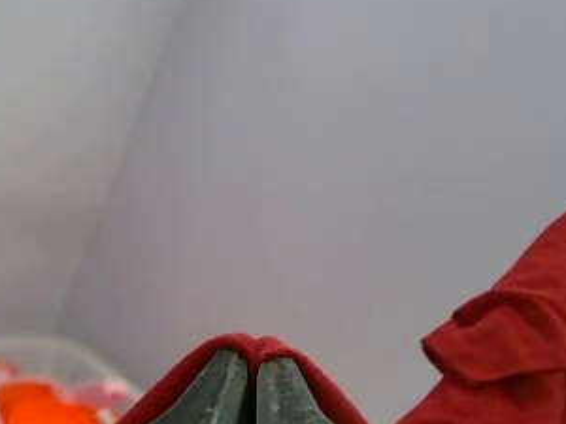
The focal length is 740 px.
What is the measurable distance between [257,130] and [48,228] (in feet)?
1.099

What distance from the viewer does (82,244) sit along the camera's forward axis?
1.137 m

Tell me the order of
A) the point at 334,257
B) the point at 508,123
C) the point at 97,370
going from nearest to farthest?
the point at 508,123 < the point at 334,257 < the point at 97,370

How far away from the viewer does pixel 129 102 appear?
1091 mm

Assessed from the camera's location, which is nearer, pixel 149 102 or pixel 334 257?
pixel 334 257

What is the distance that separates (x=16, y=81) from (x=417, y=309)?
0.561 meters

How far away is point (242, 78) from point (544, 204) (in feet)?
1.431

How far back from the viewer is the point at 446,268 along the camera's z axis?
886 millimetres

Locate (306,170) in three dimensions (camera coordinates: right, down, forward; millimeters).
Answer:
(31, -53, 979)

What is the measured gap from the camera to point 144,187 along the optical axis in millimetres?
1098

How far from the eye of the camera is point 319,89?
38.48 inches

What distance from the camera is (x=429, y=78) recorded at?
2.992 ft

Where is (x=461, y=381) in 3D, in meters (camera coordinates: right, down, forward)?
(0.089, 0.085, 0.363)

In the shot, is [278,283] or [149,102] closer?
[278,283]

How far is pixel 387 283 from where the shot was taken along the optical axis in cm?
91.9

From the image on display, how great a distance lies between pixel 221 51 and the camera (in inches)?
41.29

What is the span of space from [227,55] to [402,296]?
0.414 meters

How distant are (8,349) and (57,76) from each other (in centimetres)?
36.9

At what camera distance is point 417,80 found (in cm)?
91.8

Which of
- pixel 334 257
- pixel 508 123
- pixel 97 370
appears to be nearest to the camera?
pixel 508 123

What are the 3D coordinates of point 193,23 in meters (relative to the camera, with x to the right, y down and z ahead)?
(-0.127, -0.265, 1.073)

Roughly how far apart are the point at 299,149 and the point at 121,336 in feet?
1.297
